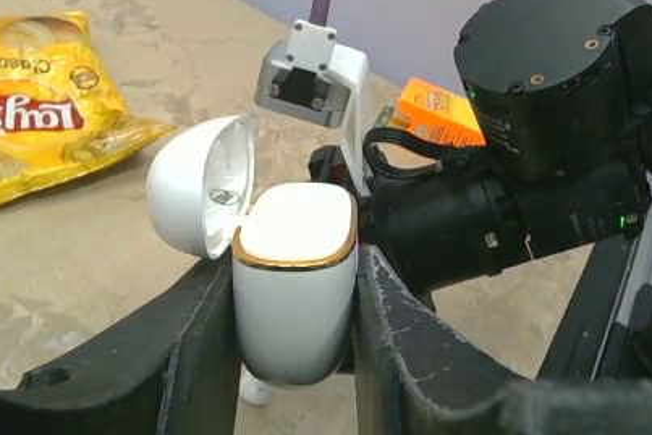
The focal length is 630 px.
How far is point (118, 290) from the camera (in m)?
0.407
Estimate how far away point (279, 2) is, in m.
0.917
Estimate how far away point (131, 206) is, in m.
0.475
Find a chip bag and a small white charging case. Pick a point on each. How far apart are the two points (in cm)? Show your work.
Chip bag: pixel (20, 109), depth ~ 50.5 cm
Small white charging case: pixel (293, 256), depth ~ 10.9 cm
Difference across the image ~ 25.2 cm
Depth difference = 50.5 - 10.9 = 39.6 cm
Distance = sqrt(difference across the image**2 + depth difference**2) = sqrt(25.2**2 + 39.6**2) = 46.9 cm
